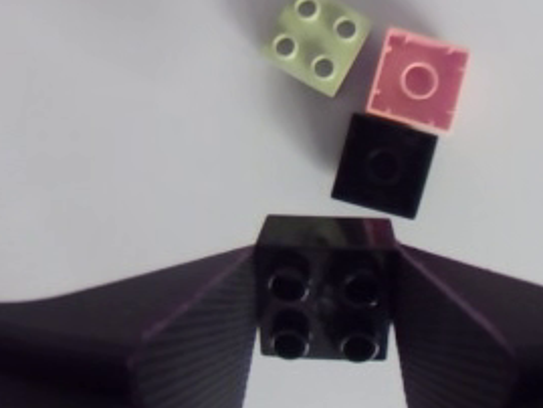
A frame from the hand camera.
Tell me if the table near (9, 97) is beyond 39 centimeters from the camera.
(A) No
(B) Yes
-> A
Checking: how far is the black brick near (326, 301) from my camera right now?
(A) 28.1 centimeters
(B) 16.6 centimeters
(C) 9.9 centimeters
(D) 47.3 centimeters
-> C
please estimate depth for pixel (184, 91)
(A) 19.0 centimeters
(B) 10.4 centimeters
(C) 34.6 centimeters
-> A
